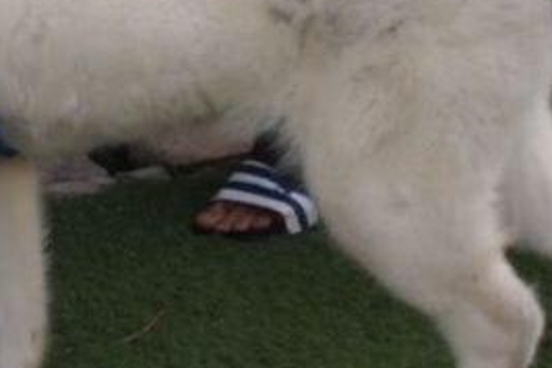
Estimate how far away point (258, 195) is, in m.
3.50
